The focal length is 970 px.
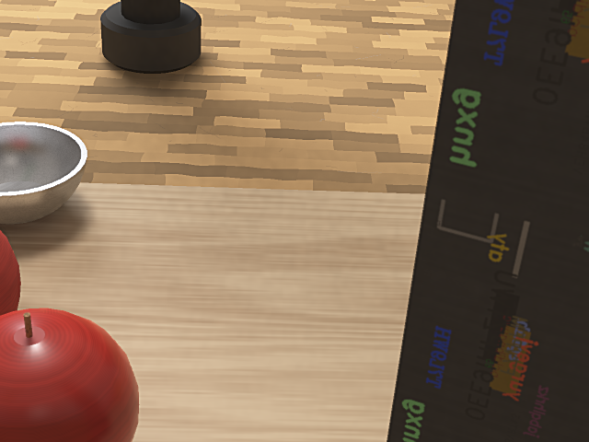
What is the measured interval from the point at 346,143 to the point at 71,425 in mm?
359

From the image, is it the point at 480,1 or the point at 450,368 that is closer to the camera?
the point at 480,1

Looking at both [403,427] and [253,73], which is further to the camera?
[253,73]

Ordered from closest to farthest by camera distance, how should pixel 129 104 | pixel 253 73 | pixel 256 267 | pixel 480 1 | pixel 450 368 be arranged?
pixel 480 1 < pixel 450 368 < pixel 256 267 < pixel 129 104 < pixel 253 73

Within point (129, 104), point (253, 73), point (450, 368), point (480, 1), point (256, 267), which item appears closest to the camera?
point (480, 1)

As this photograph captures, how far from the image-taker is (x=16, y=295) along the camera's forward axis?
0.44m

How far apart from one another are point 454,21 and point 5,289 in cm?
27.4

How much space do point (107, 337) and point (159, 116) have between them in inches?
12.68

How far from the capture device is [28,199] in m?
0.53

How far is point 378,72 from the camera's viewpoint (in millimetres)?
768

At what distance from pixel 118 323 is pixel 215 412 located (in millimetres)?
80

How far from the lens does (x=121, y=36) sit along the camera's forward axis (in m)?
0.72

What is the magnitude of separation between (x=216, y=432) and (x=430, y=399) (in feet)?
0.55

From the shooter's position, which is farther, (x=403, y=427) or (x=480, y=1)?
(x=403, y=427)

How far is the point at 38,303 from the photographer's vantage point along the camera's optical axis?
498mm

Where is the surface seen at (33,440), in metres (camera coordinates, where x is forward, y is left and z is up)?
(0.347, 0.093, -0.078)

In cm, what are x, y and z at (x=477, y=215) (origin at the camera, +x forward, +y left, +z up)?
(25.1, -4.7, 0.2)

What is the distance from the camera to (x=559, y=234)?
0.24 metres

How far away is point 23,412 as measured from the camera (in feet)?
1.14

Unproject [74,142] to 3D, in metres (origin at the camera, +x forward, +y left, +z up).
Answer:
(0.577, 0.131, 0.047)

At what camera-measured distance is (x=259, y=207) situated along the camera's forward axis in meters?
0.59

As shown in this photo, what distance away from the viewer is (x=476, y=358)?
27.3cm

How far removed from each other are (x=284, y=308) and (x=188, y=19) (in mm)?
319
